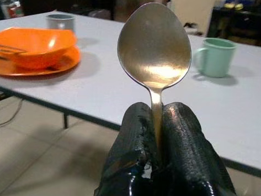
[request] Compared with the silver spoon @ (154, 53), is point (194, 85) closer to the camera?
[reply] no
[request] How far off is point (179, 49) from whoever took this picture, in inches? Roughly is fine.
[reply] about 5 in
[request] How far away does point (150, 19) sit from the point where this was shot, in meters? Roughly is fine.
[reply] about 0.13 m
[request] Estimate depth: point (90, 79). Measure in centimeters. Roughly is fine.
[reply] about 47 cm
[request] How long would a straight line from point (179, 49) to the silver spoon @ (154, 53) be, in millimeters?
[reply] about 16 mm
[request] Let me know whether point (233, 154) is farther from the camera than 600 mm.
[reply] no
